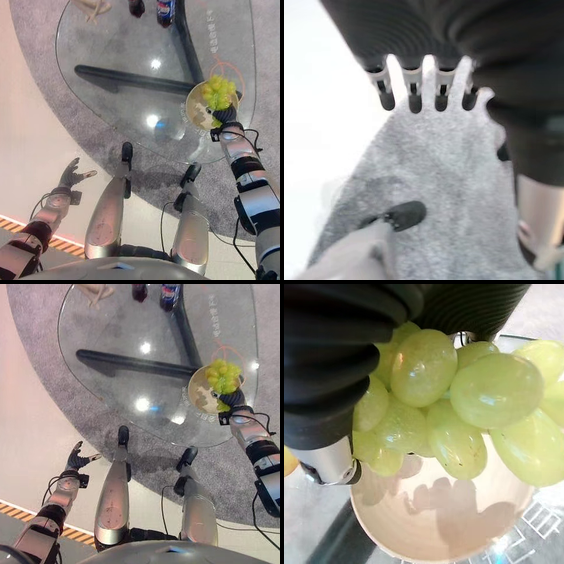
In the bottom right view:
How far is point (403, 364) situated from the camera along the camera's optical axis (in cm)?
7.8

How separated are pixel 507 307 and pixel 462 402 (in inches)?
1.68

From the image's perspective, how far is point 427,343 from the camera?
0.074 meters

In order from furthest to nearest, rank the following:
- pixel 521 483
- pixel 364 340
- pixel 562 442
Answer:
pixel 521 483 > pixel 562 442 > pixel 364 340

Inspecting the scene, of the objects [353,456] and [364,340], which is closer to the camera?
[364,340]

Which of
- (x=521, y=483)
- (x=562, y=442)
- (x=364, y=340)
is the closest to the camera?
(x=364, y=340)

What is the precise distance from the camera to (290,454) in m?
0.089

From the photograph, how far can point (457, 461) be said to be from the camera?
0.278 feet

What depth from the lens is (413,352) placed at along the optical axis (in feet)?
0.246

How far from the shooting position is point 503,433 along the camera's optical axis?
3.19 inches

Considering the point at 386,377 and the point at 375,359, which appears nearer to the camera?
the point at 375,359

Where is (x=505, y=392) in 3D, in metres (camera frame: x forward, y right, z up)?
(0.067, 0.029, 0.011)

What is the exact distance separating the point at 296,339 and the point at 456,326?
0.223 feet

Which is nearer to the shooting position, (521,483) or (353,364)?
(353,364)

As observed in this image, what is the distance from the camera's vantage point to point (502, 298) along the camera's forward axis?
0.073m

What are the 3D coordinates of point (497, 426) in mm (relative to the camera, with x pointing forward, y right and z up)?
(76, 30, -1)

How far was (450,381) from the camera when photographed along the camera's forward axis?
0.082 meters

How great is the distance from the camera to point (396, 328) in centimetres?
5.9

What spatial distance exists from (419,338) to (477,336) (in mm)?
34

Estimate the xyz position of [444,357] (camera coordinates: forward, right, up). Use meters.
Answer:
(0.074, 0.008, 0.026)

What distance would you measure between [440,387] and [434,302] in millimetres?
32

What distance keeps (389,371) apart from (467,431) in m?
0.046

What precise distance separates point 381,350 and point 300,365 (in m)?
0.043
